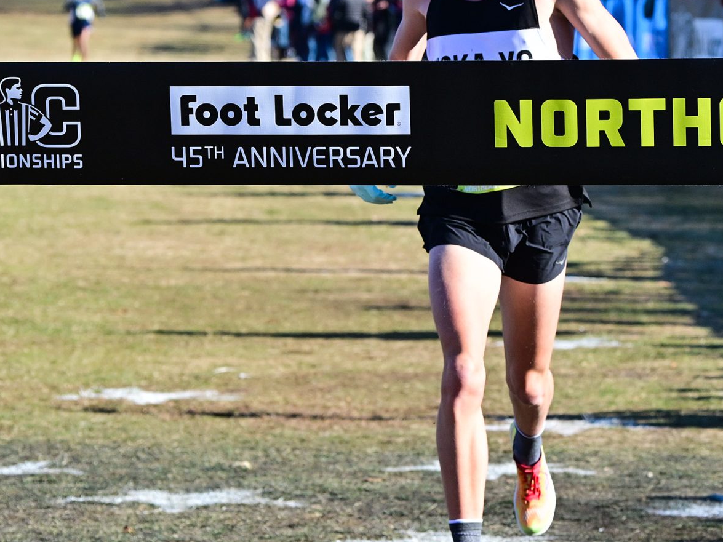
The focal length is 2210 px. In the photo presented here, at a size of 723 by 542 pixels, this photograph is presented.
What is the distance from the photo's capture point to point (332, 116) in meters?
5.67

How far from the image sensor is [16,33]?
150 ft

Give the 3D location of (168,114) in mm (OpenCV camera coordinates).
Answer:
(-497, -405, 5733)

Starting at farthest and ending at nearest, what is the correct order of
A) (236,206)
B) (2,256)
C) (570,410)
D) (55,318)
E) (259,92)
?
(236,206)
(2,256)
(55,318)
(570,410)
(259,92)

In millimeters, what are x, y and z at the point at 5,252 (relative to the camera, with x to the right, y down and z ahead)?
(-2560, -137, 16077)

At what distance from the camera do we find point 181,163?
5769 mm

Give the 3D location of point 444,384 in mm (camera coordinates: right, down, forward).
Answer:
(226, 309, 6013)

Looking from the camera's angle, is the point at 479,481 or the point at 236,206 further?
the point at 236,206

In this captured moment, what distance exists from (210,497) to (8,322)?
15.5ft

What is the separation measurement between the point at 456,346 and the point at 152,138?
0.98m

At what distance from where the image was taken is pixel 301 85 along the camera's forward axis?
223 inches

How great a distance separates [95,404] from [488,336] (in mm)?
3134

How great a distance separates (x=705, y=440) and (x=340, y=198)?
1193cm

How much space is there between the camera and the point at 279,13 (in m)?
38.0

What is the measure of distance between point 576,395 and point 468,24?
176 inches

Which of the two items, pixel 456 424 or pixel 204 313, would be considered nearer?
pixel 456 424

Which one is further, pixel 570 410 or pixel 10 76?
pixel 570 410

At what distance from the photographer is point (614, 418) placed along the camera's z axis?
31.6ft

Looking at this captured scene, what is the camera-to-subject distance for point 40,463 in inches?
346

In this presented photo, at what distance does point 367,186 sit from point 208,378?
4.98 meters

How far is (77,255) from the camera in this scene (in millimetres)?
15874

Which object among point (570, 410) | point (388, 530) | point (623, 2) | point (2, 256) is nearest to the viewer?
point (388, 530)

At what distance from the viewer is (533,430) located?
646cm
